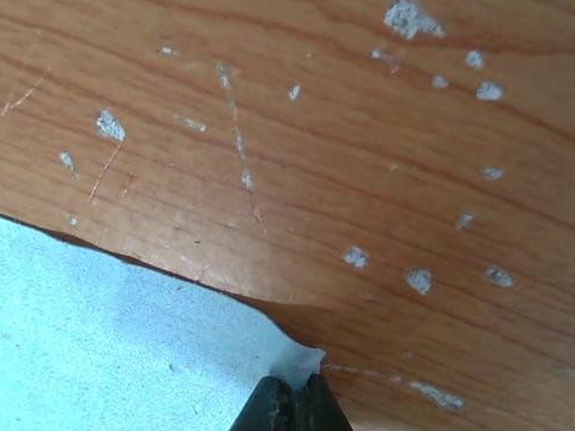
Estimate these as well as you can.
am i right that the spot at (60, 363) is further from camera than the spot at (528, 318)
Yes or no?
Yes.

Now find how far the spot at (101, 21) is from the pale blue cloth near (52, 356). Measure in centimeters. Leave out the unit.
7

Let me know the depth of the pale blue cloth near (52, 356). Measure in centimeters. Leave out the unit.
10

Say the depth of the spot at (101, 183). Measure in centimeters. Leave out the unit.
9

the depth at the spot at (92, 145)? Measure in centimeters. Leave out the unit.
9

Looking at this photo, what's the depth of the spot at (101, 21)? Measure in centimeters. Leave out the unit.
8

